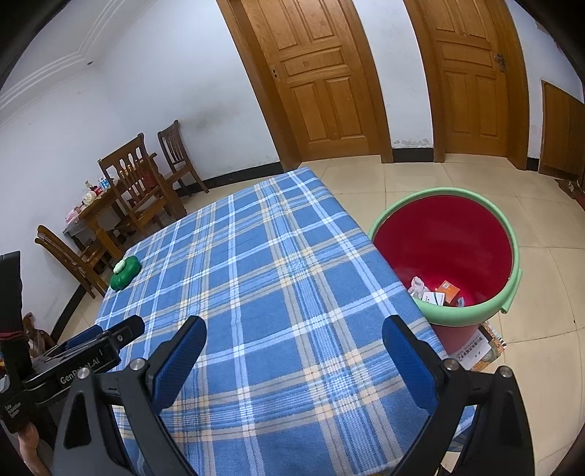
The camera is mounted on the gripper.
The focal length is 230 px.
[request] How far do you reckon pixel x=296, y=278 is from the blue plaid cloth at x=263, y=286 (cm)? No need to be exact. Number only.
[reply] 4
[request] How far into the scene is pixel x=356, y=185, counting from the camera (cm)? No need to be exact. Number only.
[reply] 148
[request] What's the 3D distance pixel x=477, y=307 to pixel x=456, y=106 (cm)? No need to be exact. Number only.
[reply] 197
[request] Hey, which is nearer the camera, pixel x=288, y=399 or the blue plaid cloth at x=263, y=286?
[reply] pixel x=288, y=399
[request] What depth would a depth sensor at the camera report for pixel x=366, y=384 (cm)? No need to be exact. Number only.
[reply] 15
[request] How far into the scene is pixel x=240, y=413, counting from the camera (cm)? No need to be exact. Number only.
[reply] 16
